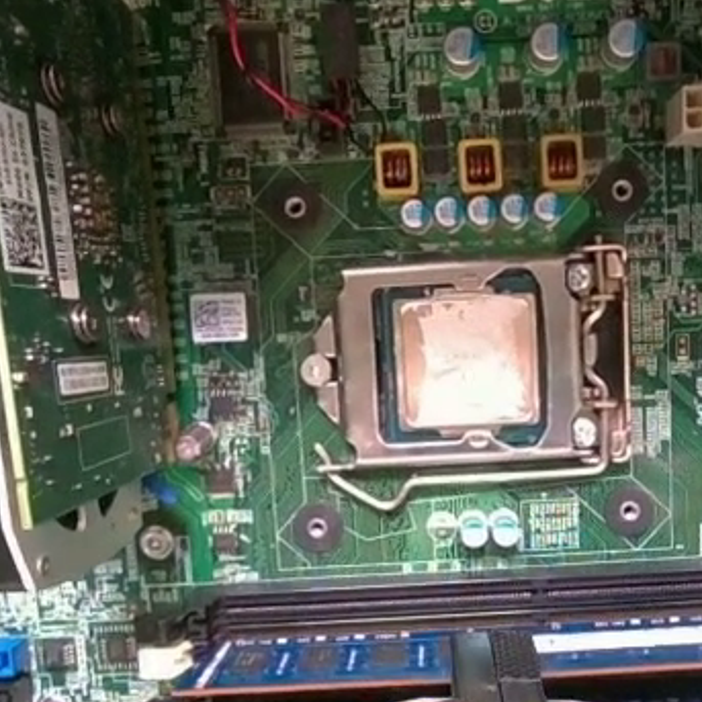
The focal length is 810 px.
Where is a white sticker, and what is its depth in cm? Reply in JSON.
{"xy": [5, 125], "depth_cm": 12.2}
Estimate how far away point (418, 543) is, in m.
0.195
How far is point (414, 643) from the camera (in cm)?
18.8
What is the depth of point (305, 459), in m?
0.193
